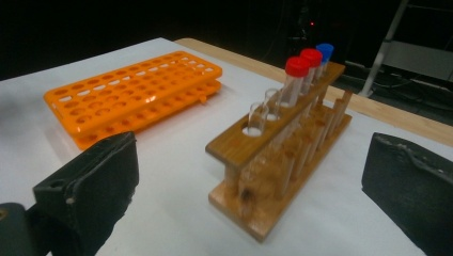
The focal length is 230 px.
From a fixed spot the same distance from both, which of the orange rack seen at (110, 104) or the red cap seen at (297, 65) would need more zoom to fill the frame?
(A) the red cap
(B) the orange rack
(A) the red cap
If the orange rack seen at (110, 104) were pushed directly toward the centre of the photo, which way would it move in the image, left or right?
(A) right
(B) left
(A) right
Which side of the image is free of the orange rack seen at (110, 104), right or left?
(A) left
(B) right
(B) right
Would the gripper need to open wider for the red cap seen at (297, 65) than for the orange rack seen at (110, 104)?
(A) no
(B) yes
(A) no
